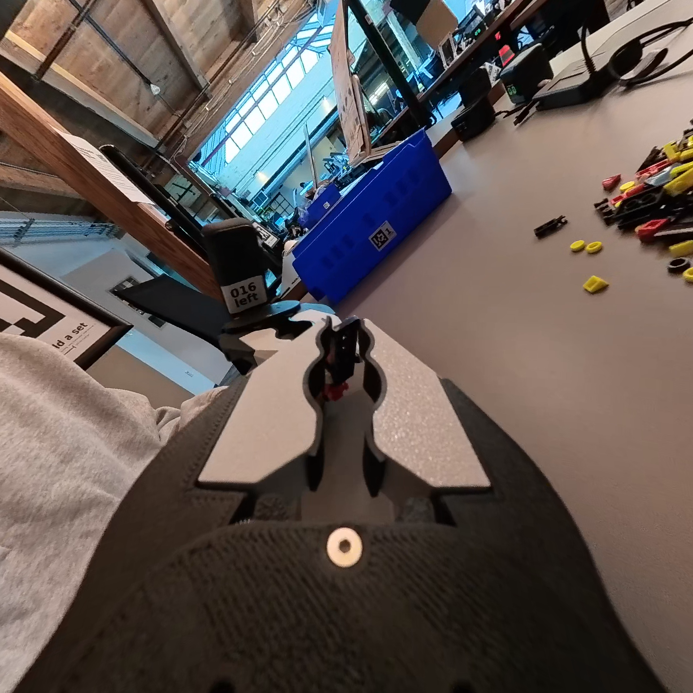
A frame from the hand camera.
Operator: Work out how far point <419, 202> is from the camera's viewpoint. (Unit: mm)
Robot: 465 millimetres
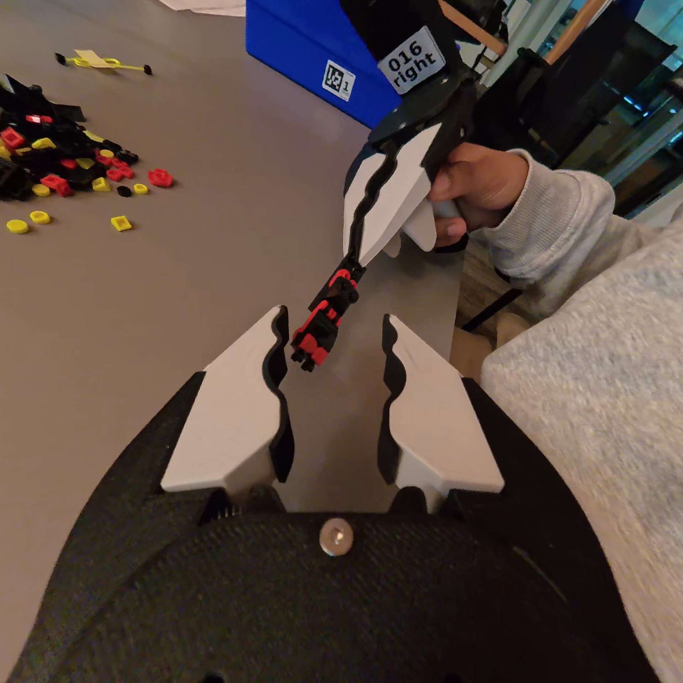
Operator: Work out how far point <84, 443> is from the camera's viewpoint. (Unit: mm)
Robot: 125 millimetres
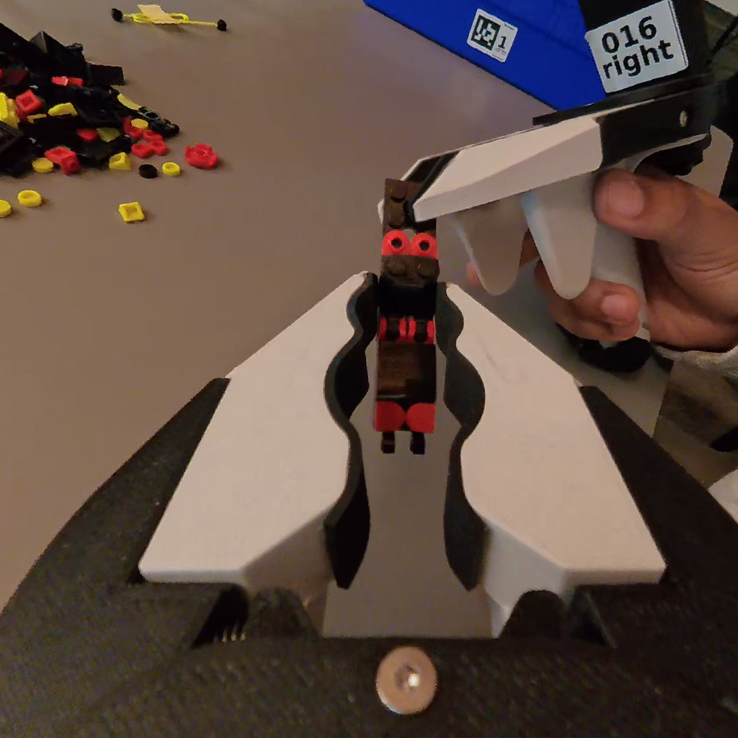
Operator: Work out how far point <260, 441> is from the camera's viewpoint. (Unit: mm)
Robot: 85 millimetres
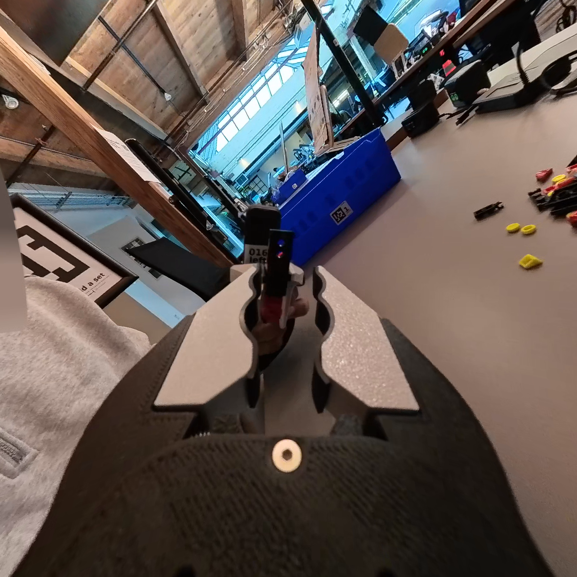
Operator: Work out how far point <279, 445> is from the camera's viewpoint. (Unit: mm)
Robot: 52 millimetres
